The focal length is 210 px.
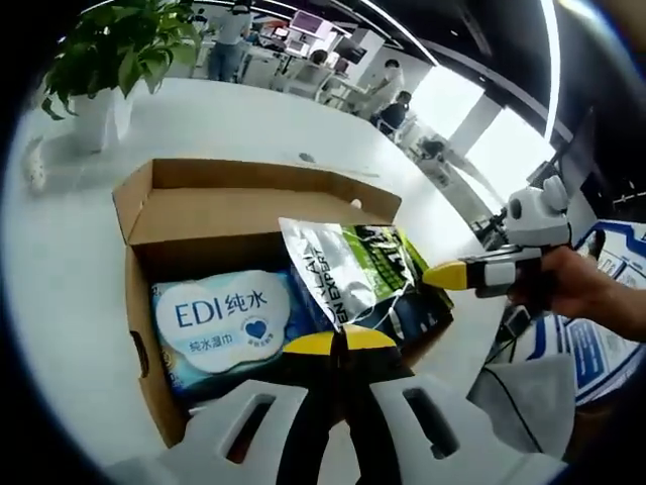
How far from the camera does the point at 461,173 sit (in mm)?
2264

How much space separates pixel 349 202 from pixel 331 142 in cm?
36.2

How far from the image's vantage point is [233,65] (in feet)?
5.60

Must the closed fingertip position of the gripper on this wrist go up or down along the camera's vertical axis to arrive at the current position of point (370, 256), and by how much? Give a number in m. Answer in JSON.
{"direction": "up", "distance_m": 0.033}

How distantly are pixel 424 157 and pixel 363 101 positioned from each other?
1.87m

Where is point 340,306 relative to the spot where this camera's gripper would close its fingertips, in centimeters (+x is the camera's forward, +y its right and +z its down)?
(0.7, 0.8, -0.5)

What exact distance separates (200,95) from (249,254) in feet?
2.12

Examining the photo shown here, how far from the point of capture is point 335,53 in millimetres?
2654

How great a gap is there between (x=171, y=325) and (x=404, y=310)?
181 mm

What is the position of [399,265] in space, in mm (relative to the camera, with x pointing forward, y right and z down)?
(189, 61, 28)

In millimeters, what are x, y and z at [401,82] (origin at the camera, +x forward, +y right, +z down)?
(2773, 1144, -2531)

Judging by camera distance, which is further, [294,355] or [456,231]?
[456,231]

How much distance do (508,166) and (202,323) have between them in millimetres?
5274

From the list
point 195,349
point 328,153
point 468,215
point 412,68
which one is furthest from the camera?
point 412,68

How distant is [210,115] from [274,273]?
48.4cm

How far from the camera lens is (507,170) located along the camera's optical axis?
334.5 centimetres

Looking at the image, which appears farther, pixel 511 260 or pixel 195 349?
pixel 511 260

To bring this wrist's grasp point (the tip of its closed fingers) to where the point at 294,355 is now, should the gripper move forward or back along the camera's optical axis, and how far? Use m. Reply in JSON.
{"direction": "back", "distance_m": 0.046}

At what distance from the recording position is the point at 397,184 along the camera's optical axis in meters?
0.65

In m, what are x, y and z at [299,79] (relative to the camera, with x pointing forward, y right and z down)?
(2.020, -0.389, -1.825)

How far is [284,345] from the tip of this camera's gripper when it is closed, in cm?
5.1

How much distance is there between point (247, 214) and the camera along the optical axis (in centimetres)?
19.9

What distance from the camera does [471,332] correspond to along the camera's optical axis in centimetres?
35.5

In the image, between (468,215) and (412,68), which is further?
(412,68)

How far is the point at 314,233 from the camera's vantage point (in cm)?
15.6

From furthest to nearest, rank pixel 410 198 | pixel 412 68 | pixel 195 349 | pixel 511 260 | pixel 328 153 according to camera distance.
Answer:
pixel 412 68
pixel 410 198
pixel 328 153
pixel 511 260
pixel 195 349

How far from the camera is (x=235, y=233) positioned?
157 millimetres
